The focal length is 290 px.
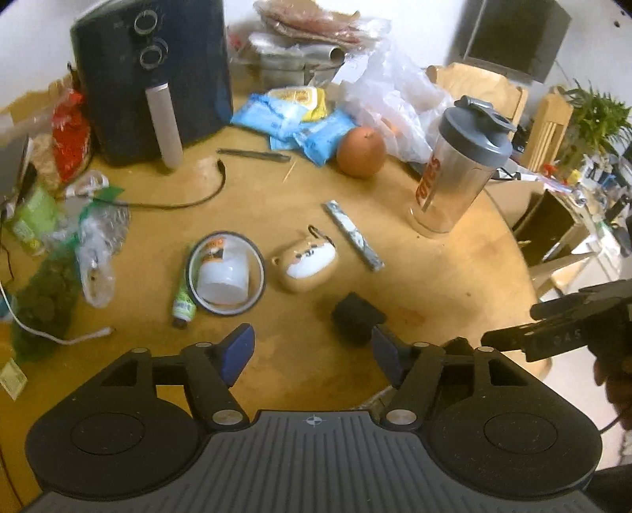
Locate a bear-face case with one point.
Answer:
(306, 266)

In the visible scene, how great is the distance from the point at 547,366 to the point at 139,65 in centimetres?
71.3

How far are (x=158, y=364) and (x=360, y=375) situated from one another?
9.65 inches

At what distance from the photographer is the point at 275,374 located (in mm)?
282

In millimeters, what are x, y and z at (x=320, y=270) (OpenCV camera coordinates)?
(8, 8, 307)

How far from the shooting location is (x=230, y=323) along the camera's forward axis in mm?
305

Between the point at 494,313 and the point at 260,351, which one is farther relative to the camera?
the point at 494,313

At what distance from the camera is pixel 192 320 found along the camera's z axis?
30.2cm

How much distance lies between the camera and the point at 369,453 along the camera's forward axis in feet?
0.16

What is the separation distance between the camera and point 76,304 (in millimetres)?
284

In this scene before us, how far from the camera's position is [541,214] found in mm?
619

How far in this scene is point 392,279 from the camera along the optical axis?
0.36m

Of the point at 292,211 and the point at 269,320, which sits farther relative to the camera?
the point at 292,211

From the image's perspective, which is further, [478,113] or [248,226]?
[248,226]

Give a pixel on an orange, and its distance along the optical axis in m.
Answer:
(362,152), 0.405 m

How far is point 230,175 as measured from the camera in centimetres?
42.5

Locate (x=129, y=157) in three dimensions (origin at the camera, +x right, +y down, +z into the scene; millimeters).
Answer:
(-313, -179, 406)

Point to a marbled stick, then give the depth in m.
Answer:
[354,235], 0.372 m

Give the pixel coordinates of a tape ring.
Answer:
[225,272]

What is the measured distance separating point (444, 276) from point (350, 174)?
208 millimetres

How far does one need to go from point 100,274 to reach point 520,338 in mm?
436

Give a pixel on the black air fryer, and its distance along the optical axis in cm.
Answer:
[154,79], 31.0 cm
